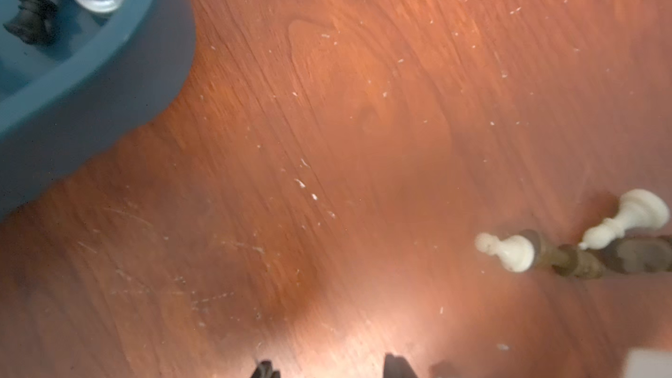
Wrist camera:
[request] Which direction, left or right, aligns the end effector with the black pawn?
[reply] Left
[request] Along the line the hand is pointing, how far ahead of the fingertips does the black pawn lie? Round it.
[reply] 0.07 m
